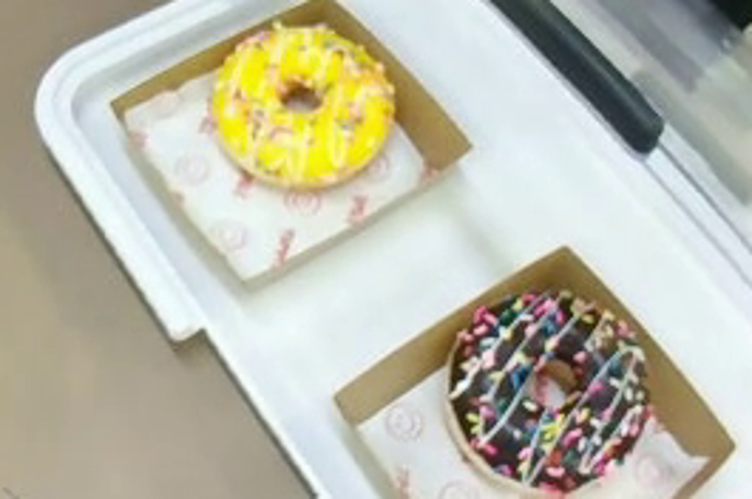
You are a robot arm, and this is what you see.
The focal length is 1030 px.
Find the true width of the yellow donut @ column 302, row 103. Answer in inches.
Around 3.7 in across.
What's the z-distance of the sprinkled donut @ column 549, row 367 from the camera? Answer in inches.
17.6 in, roughly.
Depth of the yellow donut @ column 302, row 103 from the viewer? Answer in inches.
Approximately 20.7 in.
